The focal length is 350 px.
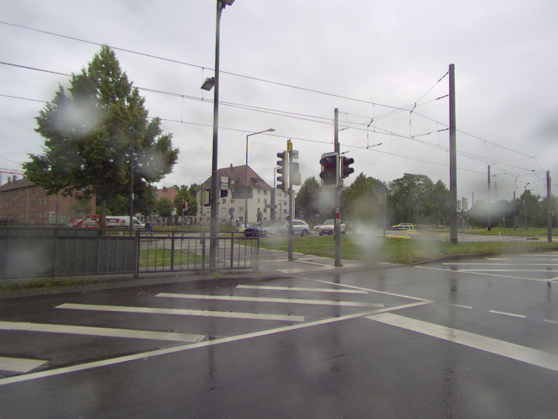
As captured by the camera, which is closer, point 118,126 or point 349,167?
point 349,167

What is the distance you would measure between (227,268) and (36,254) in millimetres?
3732

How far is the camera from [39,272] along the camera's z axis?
627 centimetres

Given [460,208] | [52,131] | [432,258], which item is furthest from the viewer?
[460,208]

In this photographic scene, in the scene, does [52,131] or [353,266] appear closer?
[353,266]

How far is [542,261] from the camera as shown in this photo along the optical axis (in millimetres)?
10783

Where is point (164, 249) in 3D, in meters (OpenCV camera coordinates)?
(-4.66, 1.54, 14.04)

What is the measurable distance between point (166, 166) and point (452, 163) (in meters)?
22.9

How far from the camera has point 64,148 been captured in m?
27.0

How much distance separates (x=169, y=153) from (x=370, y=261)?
901 inches

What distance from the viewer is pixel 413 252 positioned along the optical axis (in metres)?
11.3

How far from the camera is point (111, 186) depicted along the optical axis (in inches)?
1117

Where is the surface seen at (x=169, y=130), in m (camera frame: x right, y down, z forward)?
(-9.68, -6.65, 30.64)

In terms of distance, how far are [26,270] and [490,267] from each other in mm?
10727

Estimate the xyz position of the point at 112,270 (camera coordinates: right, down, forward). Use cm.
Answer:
(-332, 117, 689)

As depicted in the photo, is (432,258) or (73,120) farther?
(73,120)

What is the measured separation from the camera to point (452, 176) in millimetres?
16673

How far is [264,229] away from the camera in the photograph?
25794mm

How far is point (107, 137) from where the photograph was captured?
26307 mm

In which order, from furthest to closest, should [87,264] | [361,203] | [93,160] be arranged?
1. [361,203]
2. [93,160]
3. [87,264]

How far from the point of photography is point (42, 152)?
85.4 feet

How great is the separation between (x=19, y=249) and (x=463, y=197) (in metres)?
37.9

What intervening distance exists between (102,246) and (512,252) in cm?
1409
